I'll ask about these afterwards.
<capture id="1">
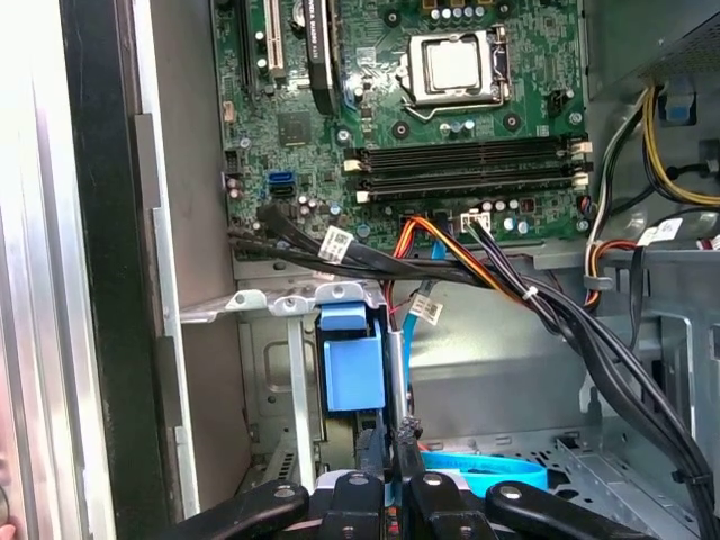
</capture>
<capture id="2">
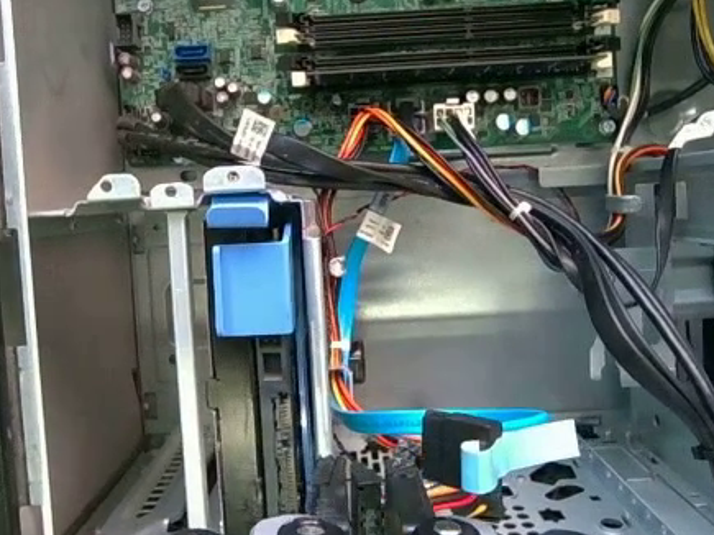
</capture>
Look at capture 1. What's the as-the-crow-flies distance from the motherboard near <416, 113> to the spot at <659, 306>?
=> 18.6 cm
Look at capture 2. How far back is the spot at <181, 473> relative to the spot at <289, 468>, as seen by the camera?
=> 7.8 cm
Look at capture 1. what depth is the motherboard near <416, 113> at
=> 29.6 cm
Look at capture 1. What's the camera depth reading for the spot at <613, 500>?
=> 24.3 cm
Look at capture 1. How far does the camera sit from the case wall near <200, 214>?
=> 25.1 cm
